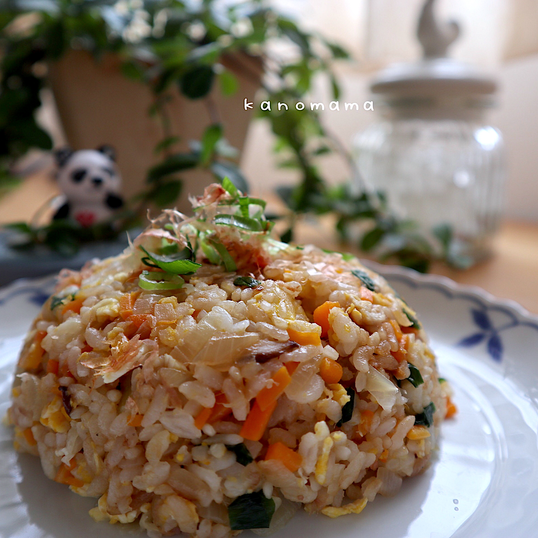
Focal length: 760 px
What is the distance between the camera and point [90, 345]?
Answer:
9.3in.
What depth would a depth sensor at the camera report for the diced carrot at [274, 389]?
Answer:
8.8in.
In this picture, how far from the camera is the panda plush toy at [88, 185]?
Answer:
14.5in.
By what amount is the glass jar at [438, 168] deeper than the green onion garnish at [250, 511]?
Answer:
7.6in.
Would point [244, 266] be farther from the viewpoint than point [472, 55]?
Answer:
No.
